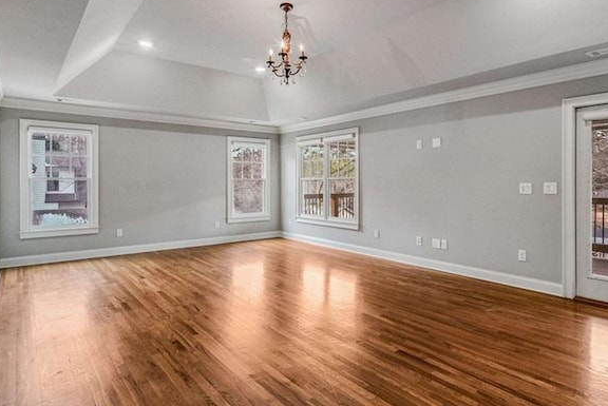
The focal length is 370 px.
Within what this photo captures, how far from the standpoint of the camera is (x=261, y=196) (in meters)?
8.44

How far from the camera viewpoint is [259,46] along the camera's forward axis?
4.98 metres

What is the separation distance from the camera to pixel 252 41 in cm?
479

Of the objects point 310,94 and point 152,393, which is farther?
point 310,94

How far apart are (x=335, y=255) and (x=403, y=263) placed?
121 centimetres

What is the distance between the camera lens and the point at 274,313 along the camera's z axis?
360 cm

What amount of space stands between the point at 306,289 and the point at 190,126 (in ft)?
14.6

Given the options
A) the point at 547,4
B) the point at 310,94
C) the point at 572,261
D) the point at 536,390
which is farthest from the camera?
the point at 310,94

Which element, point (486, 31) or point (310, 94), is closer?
point (486, 31)

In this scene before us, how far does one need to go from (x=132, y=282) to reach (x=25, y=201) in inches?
96.2

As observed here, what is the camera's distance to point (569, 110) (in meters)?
3.93

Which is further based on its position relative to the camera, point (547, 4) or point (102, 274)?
point (102, 274)

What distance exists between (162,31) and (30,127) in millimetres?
2908

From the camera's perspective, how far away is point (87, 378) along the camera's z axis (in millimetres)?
2416

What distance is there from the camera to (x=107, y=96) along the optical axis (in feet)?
18.7

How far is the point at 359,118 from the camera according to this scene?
651 centimetres

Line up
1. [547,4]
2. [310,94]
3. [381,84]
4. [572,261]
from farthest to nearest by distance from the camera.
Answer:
[310,94] > [381,84] > [572,261] > [547,4]

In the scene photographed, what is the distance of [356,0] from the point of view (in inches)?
144

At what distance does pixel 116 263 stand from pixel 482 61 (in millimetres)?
5798

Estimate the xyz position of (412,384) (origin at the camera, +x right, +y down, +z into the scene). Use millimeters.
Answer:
(670, 1124, 2277)

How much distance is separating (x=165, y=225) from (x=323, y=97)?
148 inches

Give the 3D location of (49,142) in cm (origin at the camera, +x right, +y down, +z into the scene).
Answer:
(-402, -95, 603)

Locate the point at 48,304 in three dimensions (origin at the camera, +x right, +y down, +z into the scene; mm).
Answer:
(-2652, 1053, 3939)
